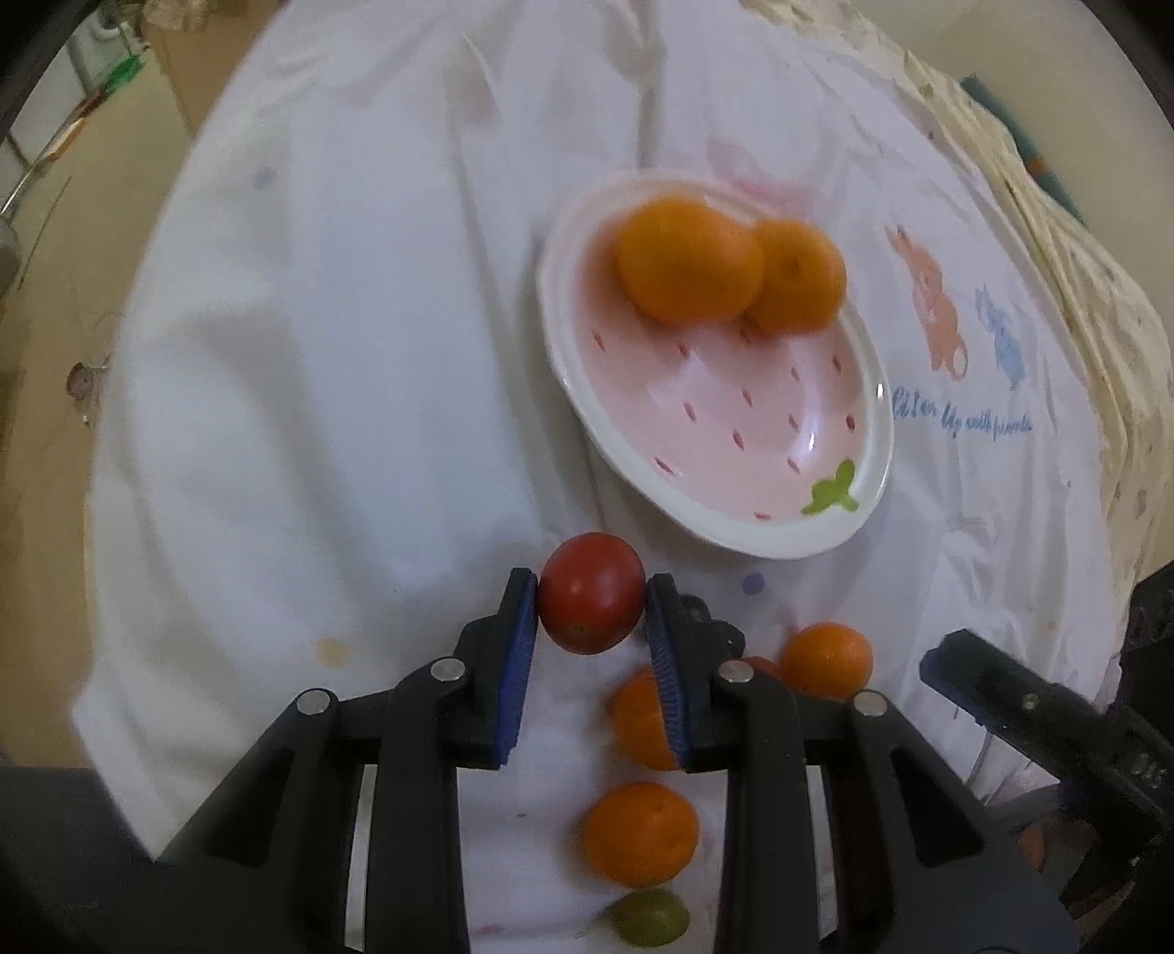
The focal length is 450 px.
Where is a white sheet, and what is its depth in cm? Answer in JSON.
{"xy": [340, 432], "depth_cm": 12.6}
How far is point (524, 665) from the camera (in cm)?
9.8
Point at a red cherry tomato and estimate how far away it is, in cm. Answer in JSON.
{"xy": [593, 581], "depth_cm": 11.1}
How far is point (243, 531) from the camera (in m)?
0.110
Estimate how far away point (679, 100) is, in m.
0.225
